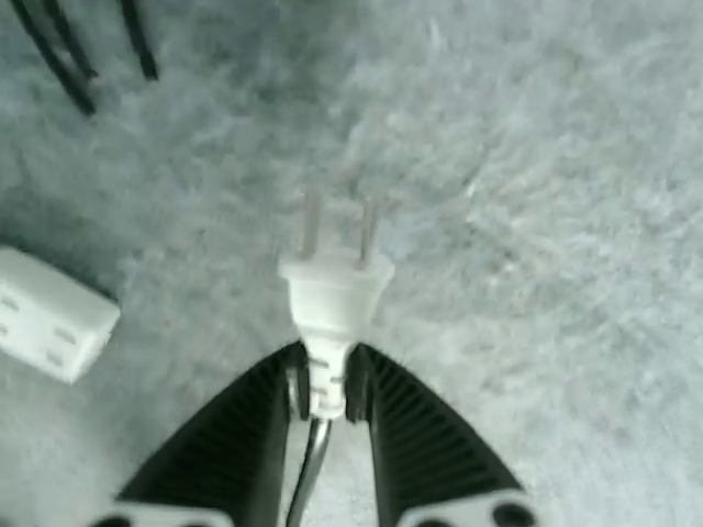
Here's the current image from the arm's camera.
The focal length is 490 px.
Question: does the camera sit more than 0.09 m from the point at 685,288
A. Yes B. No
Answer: A

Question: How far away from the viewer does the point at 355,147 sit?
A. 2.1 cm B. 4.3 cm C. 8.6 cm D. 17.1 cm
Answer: D

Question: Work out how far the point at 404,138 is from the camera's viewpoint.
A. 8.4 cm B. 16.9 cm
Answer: B

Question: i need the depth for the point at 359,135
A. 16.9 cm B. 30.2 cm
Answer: A

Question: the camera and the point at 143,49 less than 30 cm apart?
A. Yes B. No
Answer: A

